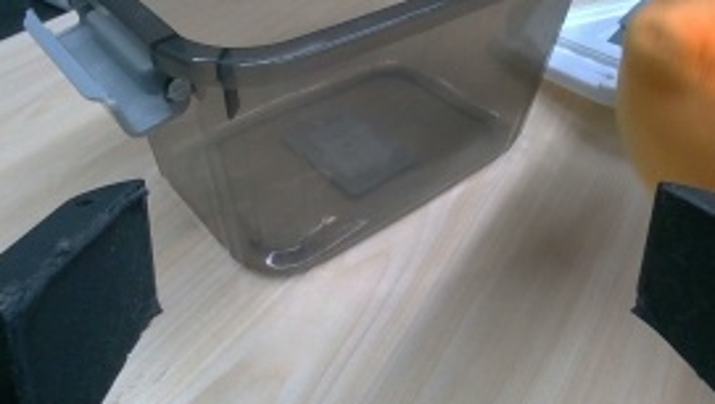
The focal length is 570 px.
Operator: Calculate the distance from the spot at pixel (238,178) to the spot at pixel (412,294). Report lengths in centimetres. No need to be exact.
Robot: 10
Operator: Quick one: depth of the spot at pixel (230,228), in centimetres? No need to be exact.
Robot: 25
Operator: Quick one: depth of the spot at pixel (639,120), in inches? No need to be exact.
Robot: 6
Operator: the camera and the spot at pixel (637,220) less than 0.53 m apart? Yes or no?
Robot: yes
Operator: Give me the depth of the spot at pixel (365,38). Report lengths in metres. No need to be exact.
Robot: 0.19
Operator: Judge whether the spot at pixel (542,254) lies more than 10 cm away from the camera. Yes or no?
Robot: yes
